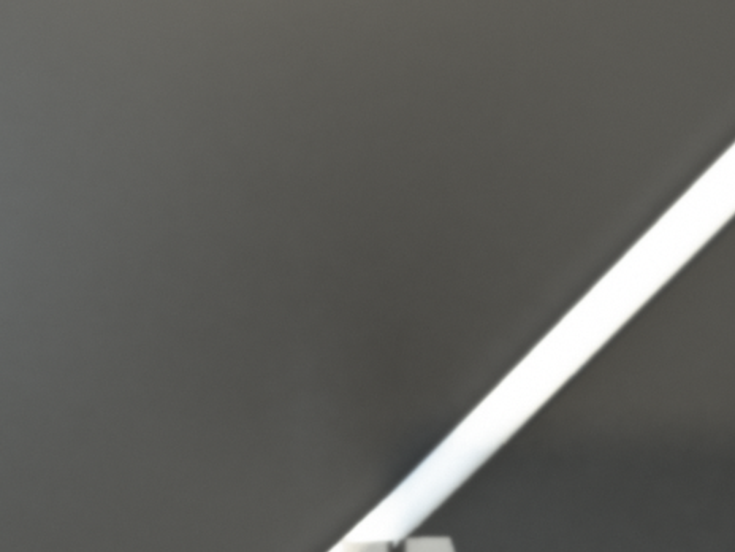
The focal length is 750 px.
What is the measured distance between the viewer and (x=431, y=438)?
127 millimetres

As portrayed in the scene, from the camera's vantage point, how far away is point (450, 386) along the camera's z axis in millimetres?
123

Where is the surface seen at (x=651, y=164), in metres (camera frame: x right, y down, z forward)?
(0.042, -0.016, 0.109)

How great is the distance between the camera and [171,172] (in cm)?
11.1

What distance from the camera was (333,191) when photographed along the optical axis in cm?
11.2

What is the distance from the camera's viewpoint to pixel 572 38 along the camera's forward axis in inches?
4.05

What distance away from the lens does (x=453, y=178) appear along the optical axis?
110 millimetres

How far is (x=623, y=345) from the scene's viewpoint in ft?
0.393

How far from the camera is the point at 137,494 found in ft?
0.435

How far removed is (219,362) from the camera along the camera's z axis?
0.123 meters

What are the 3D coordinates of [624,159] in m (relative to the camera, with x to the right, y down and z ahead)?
(0.038, -0.017, 0.109)

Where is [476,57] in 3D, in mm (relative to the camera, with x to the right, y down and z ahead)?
(15, -30, 104)

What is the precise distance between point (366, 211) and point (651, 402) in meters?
0.058
